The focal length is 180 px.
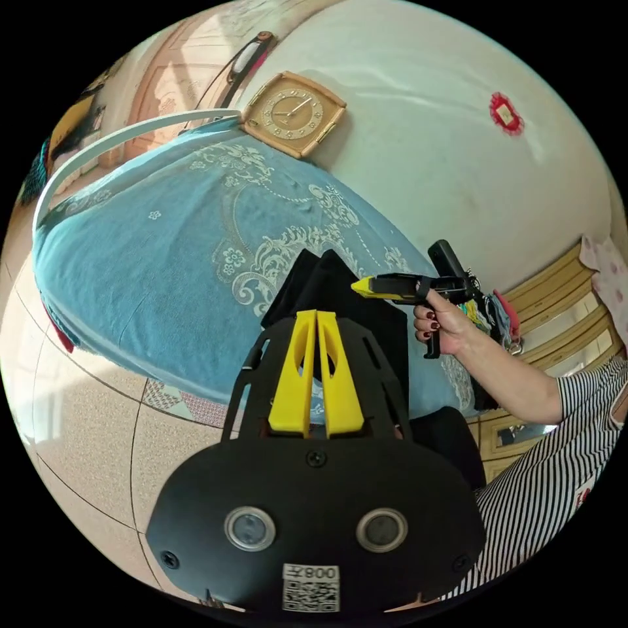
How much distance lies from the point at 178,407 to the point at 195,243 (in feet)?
2.704

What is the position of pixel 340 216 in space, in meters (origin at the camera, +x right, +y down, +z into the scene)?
(0.115, -0.486, 0.785)

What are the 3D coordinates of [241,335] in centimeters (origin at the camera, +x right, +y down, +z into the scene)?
(-13.5, 2.7, 31.8)

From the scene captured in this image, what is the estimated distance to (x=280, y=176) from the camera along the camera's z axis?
65.2 centimetres

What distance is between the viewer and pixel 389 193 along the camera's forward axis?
108.2 centimetres

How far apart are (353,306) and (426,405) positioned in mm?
512

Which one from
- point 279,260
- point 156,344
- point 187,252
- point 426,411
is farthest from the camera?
point 426,411

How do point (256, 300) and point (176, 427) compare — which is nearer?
point (256, 300)

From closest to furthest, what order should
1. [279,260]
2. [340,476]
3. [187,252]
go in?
[340,476]
[187,252]
[279,260]

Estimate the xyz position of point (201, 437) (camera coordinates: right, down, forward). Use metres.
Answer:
(-0.572, 0.586, 0.703)

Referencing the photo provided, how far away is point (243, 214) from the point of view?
17.61 inches

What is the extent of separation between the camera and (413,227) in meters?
1.280

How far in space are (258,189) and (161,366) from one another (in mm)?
616

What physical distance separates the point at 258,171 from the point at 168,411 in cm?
116.5

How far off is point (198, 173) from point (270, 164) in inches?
15.37

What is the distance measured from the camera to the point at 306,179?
0.770 meters

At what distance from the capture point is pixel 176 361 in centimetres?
24.9

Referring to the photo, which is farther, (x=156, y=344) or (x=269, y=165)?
(x=269, y=165)

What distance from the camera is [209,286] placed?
1.036 ft

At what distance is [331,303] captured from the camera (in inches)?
17.19

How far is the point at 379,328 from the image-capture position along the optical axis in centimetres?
55.2

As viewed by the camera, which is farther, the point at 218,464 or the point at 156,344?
the point at 156,344

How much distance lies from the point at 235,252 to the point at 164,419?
88.5cm
